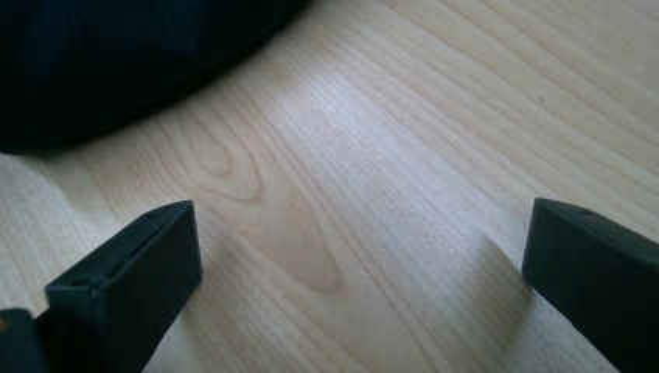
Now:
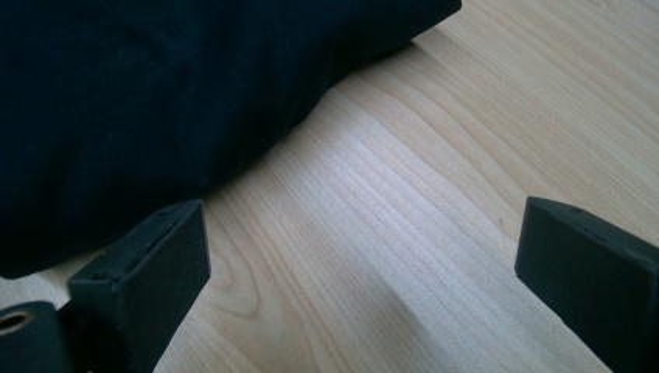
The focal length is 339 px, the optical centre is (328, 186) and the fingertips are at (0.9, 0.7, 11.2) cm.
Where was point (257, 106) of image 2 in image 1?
out of view
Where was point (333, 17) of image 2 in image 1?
out of view
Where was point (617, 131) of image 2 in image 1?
out of view
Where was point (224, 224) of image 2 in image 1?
[221, 113]
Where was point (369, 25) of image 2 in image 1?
out of view
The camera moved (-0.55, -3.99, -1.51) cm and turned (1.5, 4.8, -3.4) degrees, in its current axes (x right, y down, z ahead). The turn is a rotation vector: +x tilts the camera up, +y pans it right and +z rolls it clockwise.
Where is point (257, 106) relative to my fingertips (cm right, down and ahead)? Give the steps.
In image 1: out of view, so can't triangulate
Estimated depth ~ 12.0 cm
Right of the camera = (x - centre x) * depth / focal length = (257 - 328) * 12.0 / 339 = -2.5 cm
Down from the camera = (y - centre y) * depth / focal length = (106 - 186) * 12.0 / 339 = -2.8 cm
From the fingertips = (right, down, depth) - fingertips = (-2.5, -2.8, 12.0) - (0.9, 0.7, 11.2) = (-3.4, -3.5, 0.8) cm
Between the fingers? no
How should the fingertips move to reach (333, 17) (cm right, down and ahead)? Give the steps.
In image 1: out of view, so can't triangulate
Estimated depth ~ 13.0 cm
Right of the camera = (x - centre x) * depth / focal length = (333 - 328) * 13.0 / 339 = 0.2 cm
Down from the camera = (y - centre y) * depth / focal length = (17 - 186) * 13.0 / 339 = -6.5 cm
From the fingertips = (right, down, depth) - fingertips = (0.2, -6.5, 13.0) - (0.9, 0.7, 11.2) = (-0.7, -7.2, 1.8) cm
Between the fingers? no
